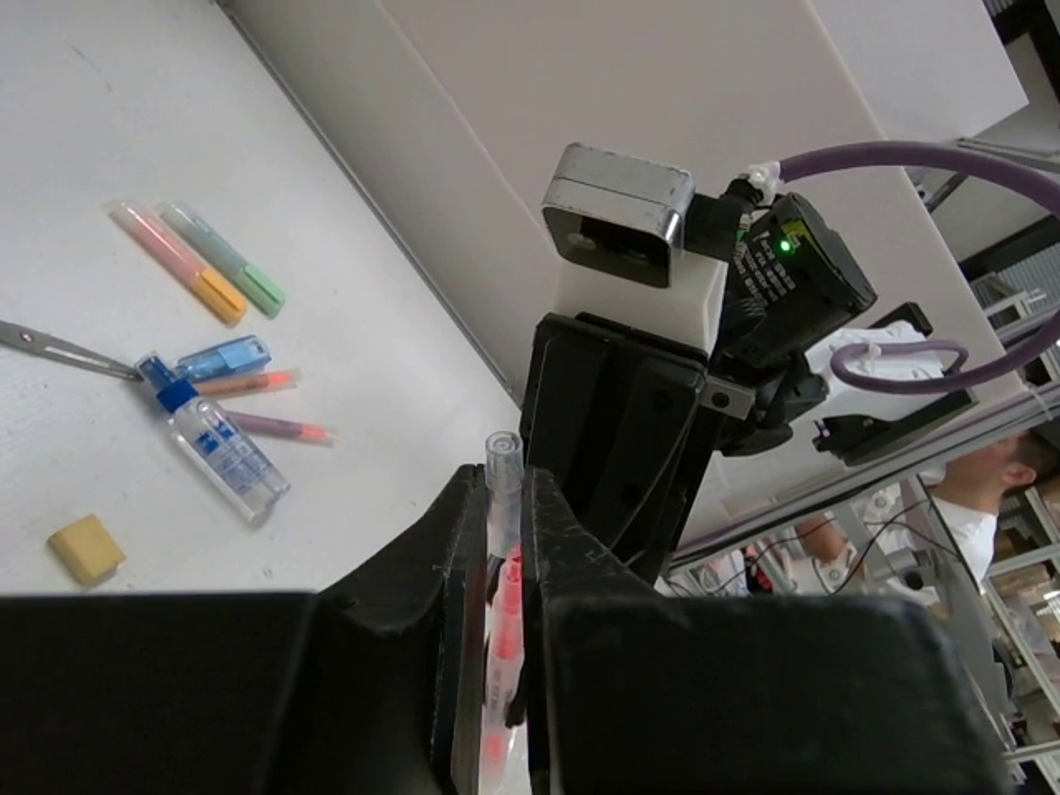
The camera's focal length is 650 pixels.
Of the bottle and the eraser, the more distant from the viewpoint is the bottle.
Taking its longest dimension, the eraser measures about 0.04 metres.
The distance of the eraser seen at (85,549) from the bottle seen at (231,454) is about 0.11 metres.
